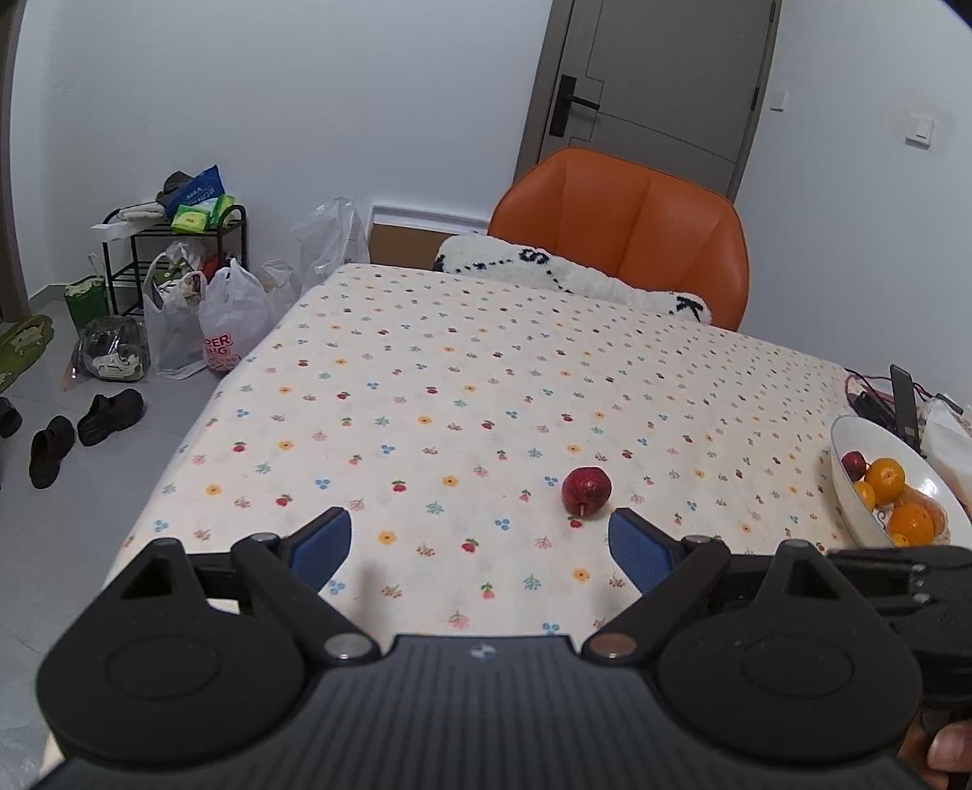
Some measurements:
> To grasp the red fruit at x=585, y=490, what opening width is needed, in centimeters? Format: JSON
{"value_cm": 2.7}
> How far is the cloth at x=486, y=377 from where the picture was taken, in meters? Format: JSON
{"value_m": 0.309}
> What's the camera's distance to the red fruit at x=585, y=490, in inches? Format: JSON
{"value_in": 8.4}
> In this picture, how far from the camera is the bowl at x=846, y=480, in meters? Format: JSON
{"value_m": 0.223}
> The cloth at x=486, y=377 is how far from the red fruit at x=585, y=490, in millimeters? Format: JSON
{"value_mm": 123}
